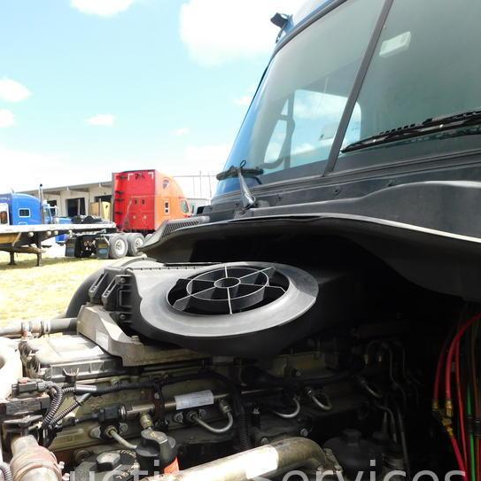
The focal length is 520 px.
### Which sits in front relative to the camera, the rubber hose near [35, 328] or the air filter housing?
The air filter housing is in front.

### The red hose near [461, 407] is how far from the camera?
About 1.30 m.

